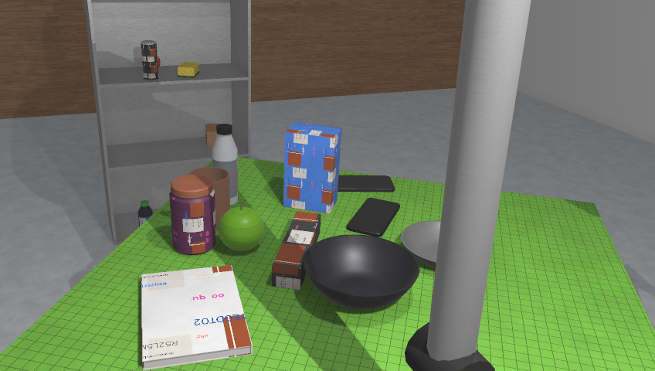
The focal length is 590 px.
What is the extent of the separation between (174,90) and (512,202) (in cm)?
154.6

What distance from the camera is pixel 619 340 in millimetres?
845

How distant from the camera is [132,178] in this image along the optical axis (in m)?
2.43

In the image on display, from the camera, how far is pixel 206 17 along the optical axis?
2.30 m

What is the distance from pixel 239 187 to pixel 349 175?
24.7cm

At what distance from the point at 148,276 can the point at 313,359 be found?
301 mm

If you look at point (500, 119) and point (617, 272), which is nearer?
point (500, 119)

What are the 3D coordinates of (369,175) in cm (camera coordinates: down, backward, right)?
(-2.2, -132.9, 9.5)

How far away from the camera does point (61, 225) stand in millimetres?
2377

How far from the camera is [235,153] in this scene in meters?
1.15

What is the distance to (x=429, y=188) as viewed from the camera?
1.30 meters

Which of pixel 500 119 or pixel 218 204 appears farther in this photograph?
pixel 218 204

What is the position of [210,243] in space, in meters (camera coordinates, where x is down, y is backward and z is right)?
(0.099, -1.000, -0.198)

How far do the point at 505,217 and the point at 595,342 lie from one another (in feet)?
1.26

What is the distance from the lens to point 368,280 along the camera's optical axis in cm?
94.6

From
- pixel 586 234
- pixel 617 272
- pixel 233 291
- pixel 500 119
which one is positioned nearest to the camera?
pixel 500 119

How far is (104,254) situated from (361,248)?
59.51 inches

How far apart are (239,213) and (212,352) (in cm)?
28.4

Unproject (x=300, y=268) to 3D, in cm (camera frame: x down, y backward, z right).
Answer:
(12.7, -90.1, -4.1)

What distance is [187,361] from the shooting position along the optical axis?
0.76 m

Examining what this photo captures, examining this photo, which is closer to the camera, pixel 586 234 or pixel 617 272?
pixel 617 272

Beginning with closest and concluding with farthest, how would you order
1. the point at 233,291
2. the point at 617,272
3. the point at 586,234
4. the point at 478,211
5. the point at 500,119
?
the point at 500,119 → the point at 478,211 → the point at 233,291 → the point at 617,272 → the point at 586,234

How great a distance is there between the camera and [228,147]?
113.0 cm
